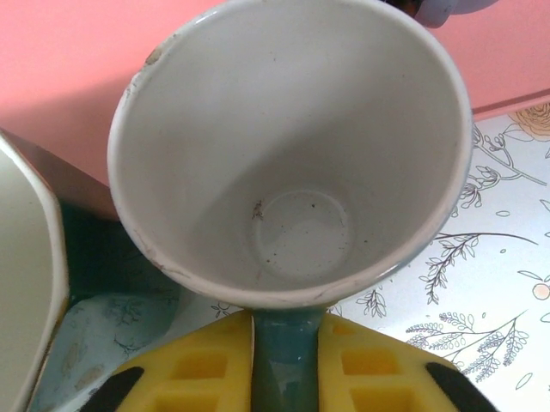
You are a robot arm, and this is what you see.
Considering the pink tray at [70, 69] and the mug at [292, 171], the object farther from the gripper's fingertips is the pink tray.
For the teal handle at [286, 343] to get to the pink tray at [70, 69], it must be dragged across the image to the left.
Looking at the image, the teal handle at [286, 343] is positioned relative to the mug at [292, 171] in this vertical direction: down.
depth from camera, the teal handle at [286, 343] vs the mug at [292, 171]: closer
